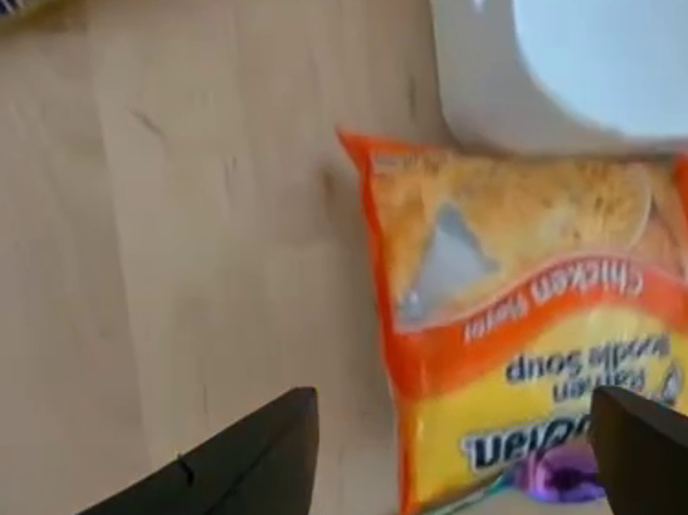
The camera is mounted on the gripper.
> How much more must the gripper move forward for its fingers to be level with the white tray at <668, 85>?
a: 31.8 cm b: 16.8 cm
b
> How much more must the gripper move forward for its fingers to be level with the orange noodle soup packet at <542, 341>?
a: 8.7 cm b: 4.7 cm
a
> Say whether the arm needs to shift left or right to align with the white tray at <668, 85>.
a: left b: right
b
> Is the orange noodle soup packet at <542, 341> within 2 cm of the gripper's line of approach?
a: Yes b: No
b
